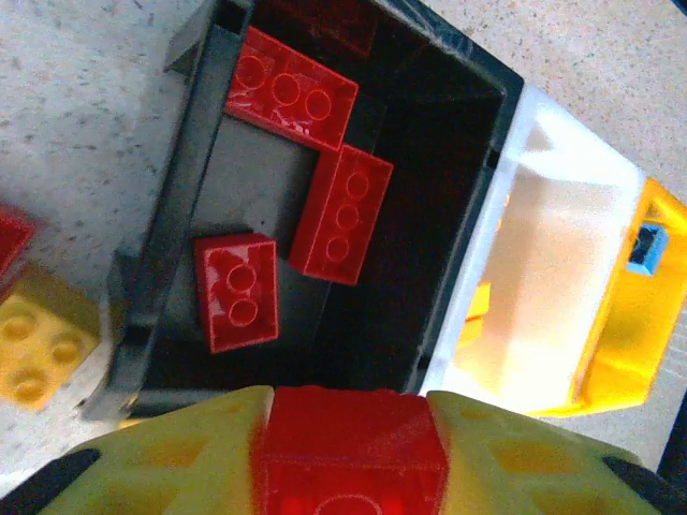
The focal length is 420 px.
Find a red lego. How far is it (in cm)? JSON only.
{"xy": [237, 263], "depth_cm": 18.3}
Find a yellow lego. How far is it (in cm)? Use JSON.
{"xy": [48, 321], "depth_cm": 13.8}
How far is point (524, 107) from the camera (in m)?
0.172
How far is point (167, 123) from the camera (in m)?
0.177
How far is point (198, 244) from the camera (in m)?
0.185
